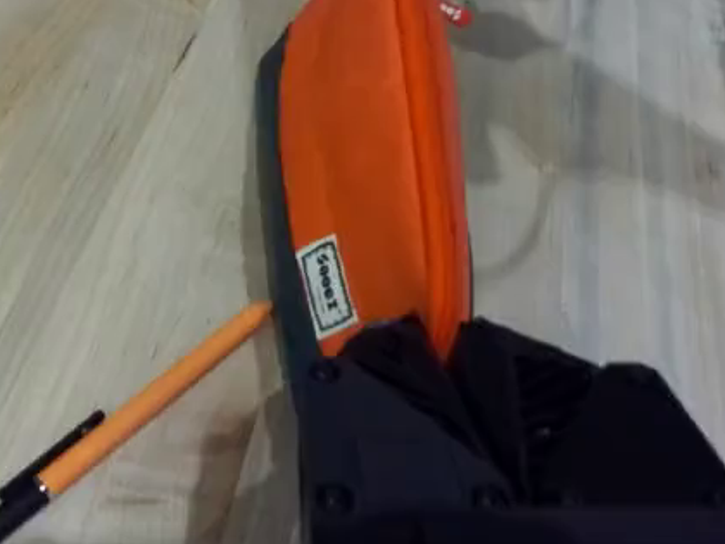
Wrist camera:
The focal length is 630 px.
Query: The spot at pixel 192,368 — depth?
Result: 0.240 metres
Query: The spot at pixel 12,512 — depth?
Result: 0.195 metres
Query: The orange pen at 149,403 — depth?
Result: 0.228 metres
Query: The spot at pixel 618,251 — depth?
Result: 0.374 metres
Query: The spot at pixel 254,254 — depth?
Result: 0.283 metres
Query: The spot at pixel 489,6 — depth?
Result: 0.440 metres
